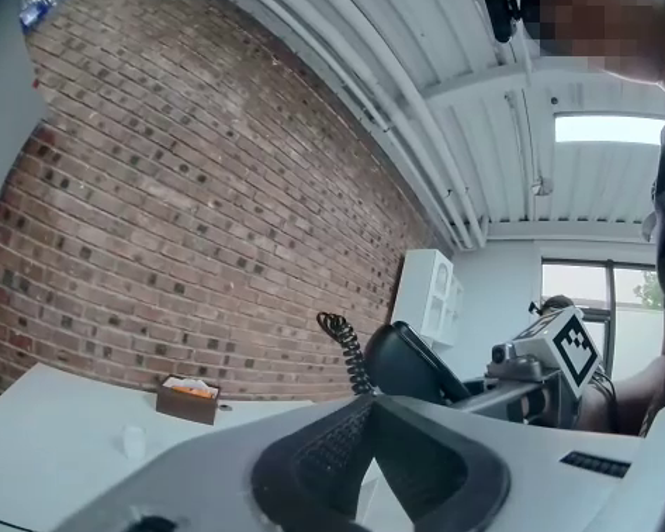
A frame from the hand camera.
| the handset at (407, 359) distance to camera (metres) | 0.15 |
| the point at (342, 207) ↔ the handset at (407, 359) distance (metres) | 1.22 |
| the point at (442, 311) camera range (metres) | 1.57 |
| the point at (468, 255) distance from the point at (335, 156) (metres) | 2.14 |
| the point at (442, 311)–the point at (383, 460) distance (metres) | 1.75 |
